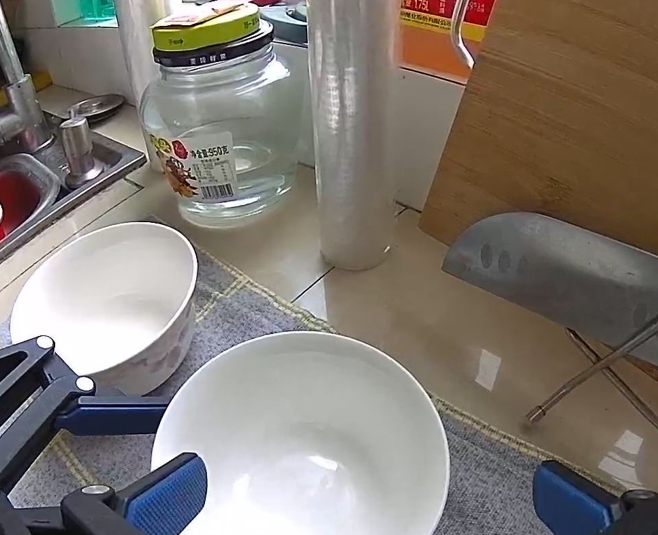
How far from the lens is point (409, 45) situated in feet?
1.01

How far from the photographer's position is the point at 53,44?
0.66m

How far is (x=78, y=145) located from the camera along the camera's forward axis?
1.447ft

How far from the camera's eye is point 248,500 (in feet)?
0.67

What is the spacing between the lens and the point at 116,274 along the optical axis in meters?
0.29

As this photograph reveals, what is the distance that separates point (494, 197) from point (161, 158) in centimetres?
23.3

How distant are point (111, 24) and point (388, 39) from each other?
0.46 m

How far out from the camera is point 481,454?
21.9cm

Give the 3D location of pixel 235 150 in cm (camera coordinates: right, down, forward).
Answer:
(-6.2, -7.8, 32.7)

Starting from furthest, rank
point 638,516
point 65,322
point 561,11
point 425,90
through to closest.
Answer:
1. point 425,90
2. point 65,322
3. point 561,11
4. point 638,516

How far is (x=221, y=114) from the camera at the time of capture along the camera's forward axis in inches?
12.27

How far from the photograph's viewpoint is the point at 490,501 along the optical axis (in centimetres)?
20.1

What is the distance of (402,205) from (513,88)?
0.17 metres

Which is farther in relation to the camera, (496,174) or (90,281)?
(90,281)

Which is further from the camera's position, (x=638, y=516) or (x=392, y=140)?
(x=392, y=140)

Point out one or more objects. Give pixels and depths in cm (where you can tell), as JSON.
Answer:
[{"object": "glass jar", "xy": [223, 129]}, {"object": "Supor knife", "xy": [628, 299], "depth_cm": 18.6}]

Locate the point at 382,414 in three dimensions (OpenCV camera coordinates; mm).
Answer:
(22, 60, 202)

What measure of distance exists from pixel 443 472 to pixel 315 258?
0.20 m
